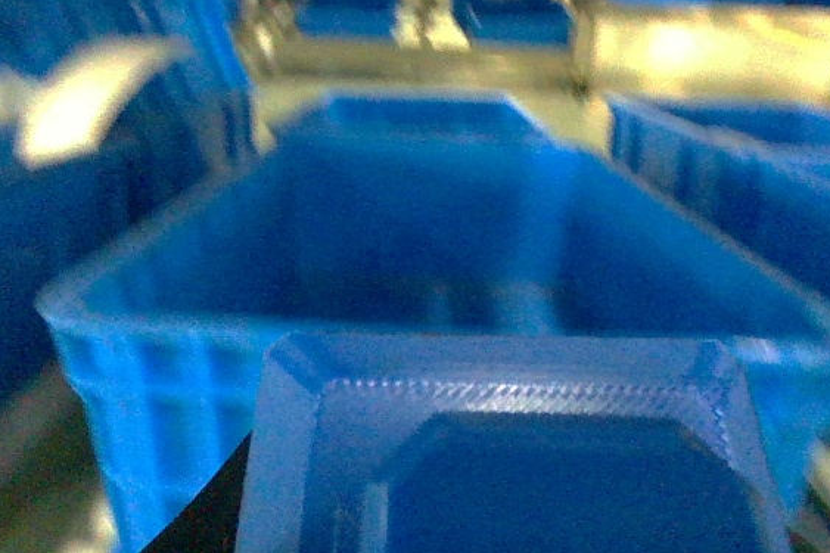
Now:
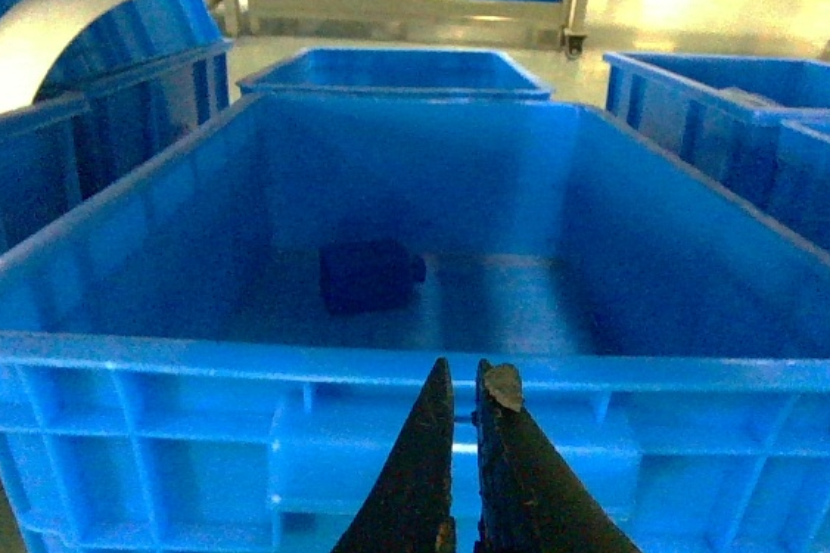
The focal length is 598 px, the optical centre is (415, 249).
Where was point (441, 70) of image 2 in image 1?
[453, 113]
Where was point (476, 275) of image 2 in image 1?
[484, 300]
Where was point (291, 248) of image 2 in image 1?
[313, 275]
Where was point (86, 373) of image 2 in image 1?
[172, 345]
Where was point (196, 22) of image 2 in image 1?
[229, 71]
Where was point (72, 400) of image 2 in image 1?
[161, 366]
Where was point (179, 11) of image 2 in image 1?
[213, 60]
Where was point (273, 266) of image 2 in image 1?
[297, 291]
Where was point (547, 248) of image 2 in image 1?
[549, 276]
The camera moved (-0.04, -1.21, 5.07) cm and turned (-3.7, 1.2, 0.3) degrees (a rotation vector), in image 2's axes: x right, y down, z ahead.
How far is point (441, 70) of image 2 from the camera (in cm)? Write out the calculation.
Same point in image 1: (453, 113)
Lens distortion: small
Without the rotation = (453, 113) rotated by (3.7, -1.2, -0.3) degrees = (440, 72)
Disparity in y = 72 - 70 = 2 px, too small to triangulate
Depth ~ 96.0 cm
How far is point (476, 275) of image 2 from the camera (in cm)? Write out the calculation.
Same point in image 1: (484, 300)
Lens distortion: small
Without the rotation = (484, 300) rotated by (3.7, -1.2, -0.3) degrees = (471, 261)
Disparity in y = 261 - 275 = -14 px
Pixels from centre = 261 - 249 = 12 px
Depth = (focal length * move down - pixels from centre * move ahead) / disparity = (598 * (-1.21) - 12 * 5.07) / (-14) = (-723.58 - 60.84) / (-14) = -784.42 / (-14) = 56.0 cm
